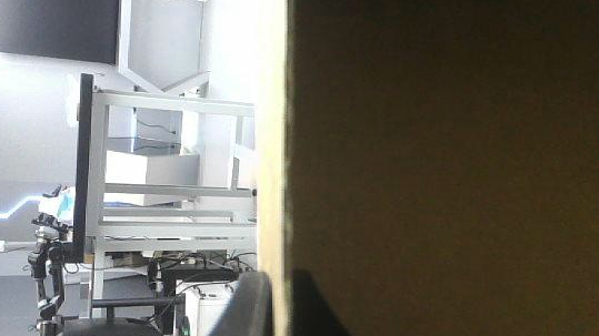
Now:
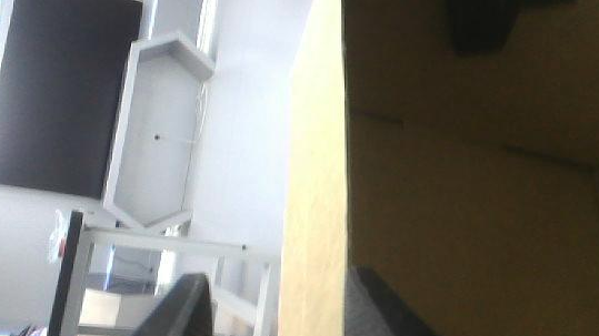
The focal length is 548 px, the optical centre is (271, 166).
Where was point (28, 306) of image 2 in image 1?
[59, 171]
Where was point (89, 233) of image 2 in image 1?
[102, 95]
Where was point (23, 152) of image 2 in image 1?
[31, 18]
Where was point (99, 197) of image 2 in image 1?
[113, 63]
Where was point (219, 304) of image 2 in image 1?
[241, 162]
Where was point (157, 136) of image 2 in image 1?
out of view
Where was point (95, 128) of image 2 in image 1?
out of view
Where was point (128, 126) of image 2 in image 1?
out of view
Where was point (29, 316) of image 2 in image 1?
[62, 180]
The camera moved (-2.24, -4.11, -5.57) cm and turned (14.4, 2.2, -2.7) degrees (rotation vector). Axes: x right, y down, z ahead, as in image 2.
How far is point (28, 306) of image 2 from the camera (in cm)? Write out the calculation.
Same point in image 1: (59, 171)
Lens distortion: small
Without the rotation = (59, 171) rotated by (-14.4, -2.2, 2.7) degrees = (24, 302)
Disparity in x = 24 - 28 = -4 px, too small to triangulate
Depth: about 462.1 cm
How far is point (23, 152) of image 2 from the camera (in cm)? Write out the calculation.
Same point in image 1: (31, 18)
Lens distortion: small
Without the rotation = (31, 18) rotated by (-14.4, -2.2, 2.7) degrees = (19, 147)
Disparity in y = 147 - 152 = -5 px, too small to triangulate
Depth: about 521.2 cm
